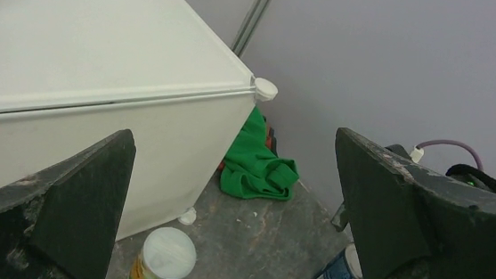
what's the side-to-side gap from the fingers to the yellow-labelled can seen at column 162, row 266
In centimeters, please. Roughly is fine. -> 10 centimeters left, roughly.
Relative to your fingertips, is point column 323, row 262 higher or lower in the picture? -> In the picture, point column 323, row 262 appears lower than the fingertips.
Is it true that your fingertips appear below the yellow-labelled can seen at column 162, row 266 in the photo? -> No.
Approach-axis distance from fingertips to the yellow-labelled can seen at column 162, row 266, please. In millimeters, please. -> It's 34 millimeters.
